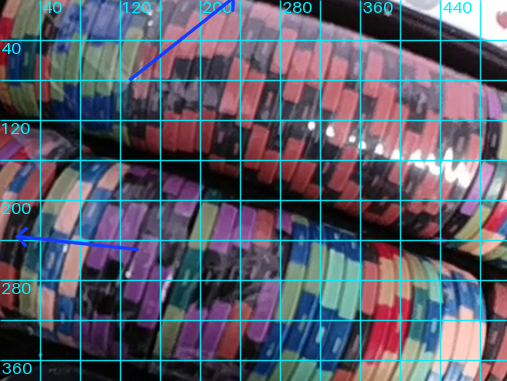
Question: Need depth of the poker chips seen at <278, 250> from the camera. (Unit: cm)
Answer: 7.8 centimeters

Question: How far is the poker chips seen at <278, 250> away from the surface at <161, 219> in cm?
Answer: 2.0 centimeters

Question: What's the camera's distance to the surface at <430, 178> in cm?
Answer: 8.6 centimeters

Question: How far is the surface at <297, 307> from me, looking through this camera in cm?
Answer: 7.5 centimeters

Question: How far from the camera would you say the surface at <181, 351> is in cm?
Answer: 7.4 centimeters

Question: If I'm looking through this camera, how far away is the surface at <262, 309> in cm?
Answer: 7.4 centimeters

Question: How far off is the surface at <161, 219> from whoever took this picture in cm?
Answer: 7.7 centimeters

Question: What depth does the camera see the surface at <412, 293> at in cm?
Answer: 8.0 centimeters

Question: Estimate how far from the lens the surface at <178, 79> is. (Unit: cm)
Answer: 8.3 centimeters

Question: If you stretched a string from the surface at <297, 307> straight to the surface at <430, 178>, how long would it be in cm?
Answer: 3.6 centimeters

